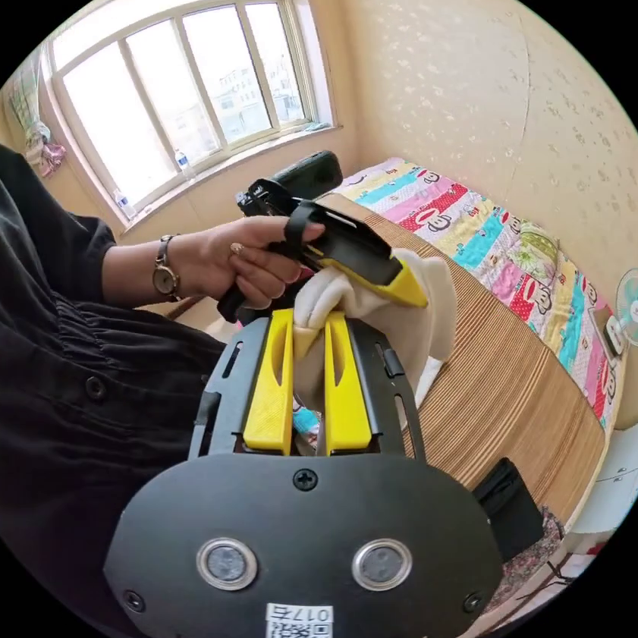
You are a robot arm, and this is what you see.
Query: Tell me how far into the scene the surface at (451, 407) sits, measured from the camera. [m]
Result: Somewhere near 0.60 m.
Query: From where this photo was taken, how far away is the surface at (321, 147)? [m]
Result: Looks like 1.52 m.
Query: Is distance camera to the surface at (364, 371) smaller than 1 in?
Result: Nope
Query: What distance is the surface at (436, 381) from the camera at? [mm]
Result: About 655 mm.
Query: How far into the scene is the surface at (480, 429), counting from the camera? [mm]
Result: About 542 mm from the camera.
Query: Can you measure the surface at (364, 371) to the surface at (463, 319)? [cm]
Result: About 87 cm, straight-line.
